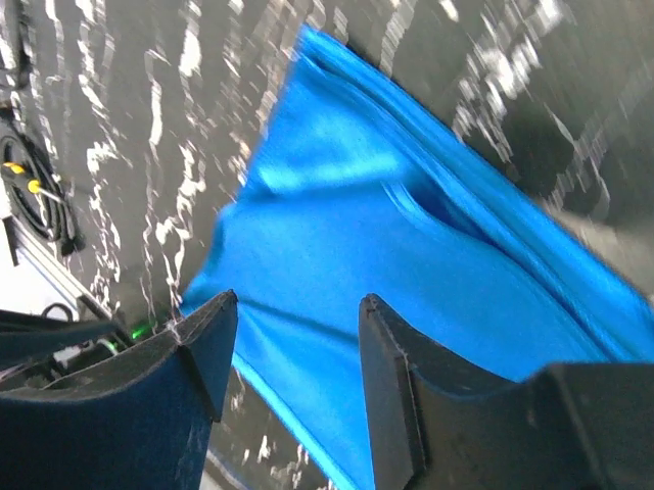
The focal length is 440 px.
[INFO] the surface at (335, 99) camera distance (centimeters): 22
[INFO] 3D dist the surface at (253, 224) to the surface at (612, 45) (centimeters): 21
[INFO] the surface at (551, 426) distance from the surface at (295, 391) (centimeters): 30
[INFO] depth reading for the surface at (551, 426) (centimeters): 4
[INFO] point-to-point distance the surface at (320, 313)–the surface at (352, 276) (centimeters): 4
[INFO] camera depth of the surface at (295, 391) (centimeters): 32
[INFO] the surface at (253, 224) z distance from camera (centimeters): 29
